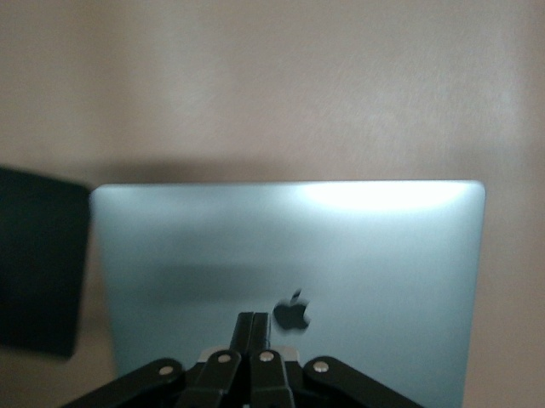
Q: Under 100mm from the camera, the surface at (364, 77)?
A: no
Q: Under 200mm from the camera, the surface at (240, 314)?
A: yes
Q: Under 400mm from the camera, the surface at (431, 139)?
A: yes
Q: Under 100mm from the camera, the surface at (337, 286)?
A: no
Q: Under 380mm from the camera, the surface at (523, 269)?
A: yes
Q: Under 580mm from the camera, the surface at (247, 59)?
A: yes
